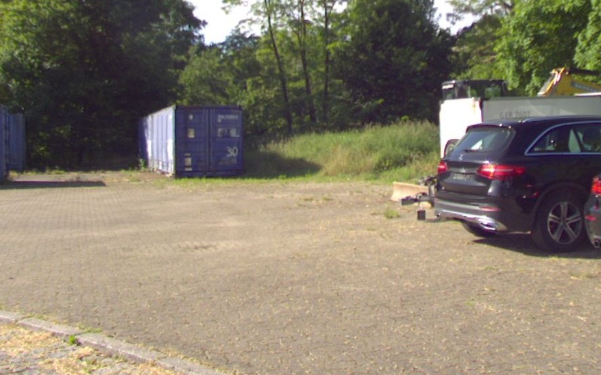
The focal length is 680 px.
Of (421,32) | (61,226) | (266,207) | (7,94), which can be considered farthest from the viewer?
(421,32)

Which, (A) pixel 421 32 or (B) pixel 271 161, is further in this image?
(A) pixel 421 32

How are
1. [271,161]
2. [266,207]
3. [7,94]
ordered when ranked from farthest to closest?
[7,94]
[271,161]
[266,207]

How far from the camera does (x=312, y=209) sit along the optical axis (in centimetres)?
1325

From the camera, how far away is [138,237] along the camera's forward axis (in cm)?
1043

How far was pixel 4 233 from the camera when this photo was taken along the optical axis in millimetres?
11687

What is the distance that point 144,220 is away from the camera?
12.9 metres

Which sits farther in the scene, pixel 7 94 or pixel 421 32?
pixel 421 32

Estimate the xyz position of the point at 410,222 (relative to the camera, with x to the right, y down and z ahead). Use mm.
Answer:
(1756, 530, 10917)

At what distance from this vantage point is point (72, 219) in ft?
42.3

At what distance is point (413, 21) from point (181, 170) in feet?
69.2

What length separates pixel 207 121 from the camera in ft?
80.3

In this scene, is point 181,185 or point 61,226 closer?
point 61,226

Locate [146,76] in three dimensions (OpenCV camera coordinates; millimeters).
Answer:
(-8916, -6259, 39548)

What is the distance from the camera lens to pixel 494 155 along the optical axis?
823 centimetres

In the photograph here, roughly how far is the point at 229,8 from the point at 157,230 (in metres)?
32.0

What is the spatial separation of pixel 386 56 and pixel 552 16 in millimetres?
13181

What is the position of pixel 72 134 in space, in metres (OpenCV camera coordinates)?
(-14.74, -3.40, 44.50)

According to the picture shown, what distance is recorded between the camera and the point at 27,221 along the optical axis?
506 inches

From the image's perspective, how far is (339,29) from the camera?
119ft

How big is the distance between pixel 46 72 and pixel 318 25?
17004 millimetres

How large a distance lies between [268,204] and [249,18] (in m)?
27.6

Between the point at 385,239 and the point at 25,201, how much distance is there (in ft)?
34.8
